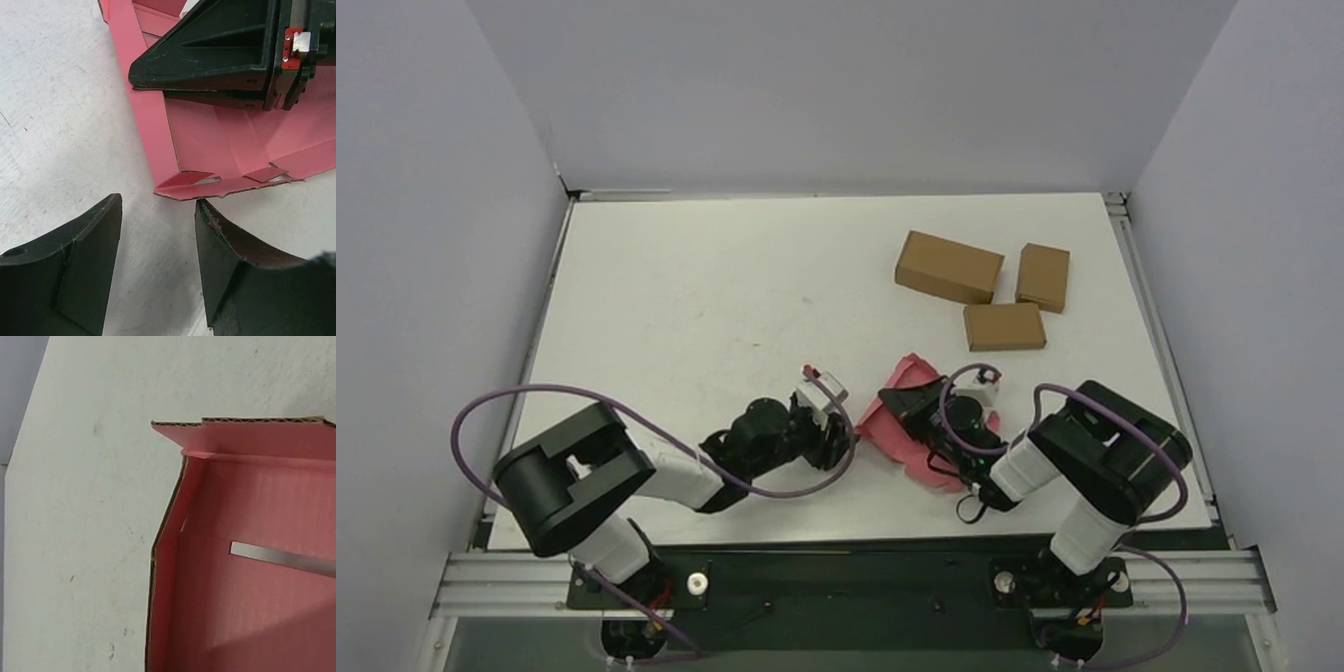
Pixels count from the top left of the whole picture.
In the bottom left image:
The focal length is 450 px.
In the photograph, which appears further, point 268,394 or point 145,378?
point 145,378

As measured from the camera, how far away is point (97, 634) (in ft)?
0.961

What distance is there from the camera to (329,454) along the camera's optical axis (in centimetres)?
12.2

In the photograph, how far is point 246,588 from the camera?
14.1cm

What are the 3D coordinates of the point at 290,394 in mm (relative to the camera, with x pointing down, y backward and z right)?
(-36, -147, 40)

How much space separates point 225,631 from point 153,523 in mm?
97

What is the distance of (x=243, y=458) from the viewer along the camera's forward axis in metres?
0.142

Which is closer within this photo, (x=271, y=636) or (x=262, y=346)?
(x=271, y=636)

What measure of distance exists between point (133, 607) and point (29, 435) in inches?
18.43

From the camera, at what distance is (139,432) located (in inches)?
10.38

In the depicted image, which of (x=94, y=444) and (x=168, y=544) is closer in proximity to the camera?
(x=168, y=544)

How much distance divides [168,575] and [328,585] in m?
0.049

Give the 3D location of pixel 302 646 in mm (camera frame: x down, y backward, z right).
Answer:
(40, -126, 38)

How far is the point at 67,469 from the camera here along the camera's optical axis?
0.423 meters

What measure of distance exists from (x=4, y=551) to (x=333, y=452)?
78.1 centimetres

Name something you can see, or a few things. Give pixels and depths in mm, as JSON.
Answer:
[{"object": "narrow slit", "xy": [288, 559], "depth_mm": 135}]

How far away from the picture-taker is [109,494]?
0.306 m

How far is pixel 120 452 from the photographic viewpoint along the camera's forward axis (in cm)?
29.3
